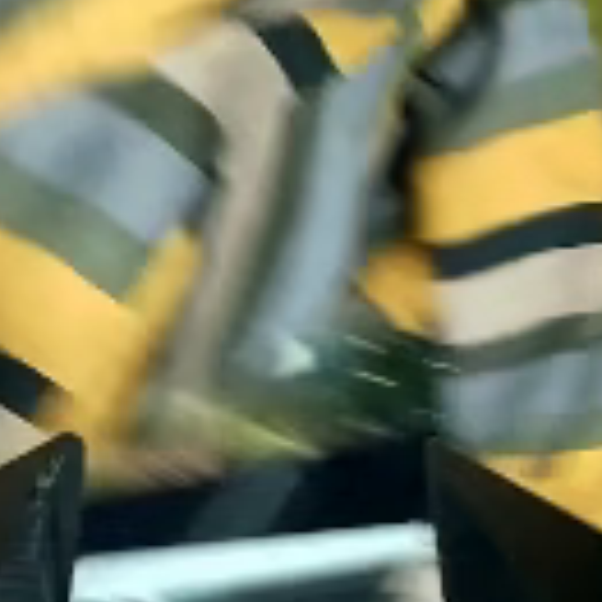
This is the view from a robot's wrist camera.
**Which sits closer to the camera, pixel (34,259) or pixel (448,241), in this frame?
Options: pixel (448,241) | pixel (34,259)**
pixel (34,259)

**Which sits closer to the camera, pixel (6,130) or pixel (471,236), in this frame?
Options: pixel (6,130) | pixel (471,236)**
pixel (6,130)

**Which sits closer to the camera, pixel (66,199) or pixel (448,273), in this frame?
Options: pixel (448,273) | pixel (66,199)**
pixel (66,199)

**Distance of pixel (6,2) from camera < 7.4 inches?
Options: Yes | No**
No

